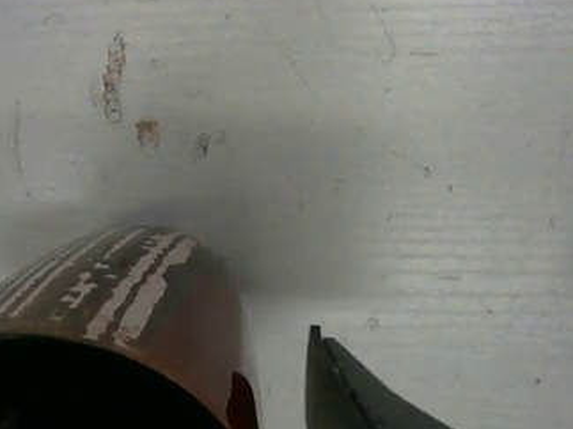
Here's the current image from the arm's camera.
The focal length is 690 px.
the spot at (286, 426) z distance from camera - 0.194 m.
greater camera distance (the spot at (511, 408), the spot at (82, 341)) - The spot at (511, 408).
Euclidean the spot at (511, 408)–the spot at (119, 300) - 0.124 m.
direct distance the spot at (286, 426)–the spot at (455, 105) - 0.098 m.
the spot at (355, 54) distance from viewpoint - 0.164 m.
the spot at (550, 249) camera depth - 0.177 m.
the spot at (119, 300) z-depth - 0.114 m.
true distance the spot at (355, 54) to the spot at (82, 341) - 0.098 m.
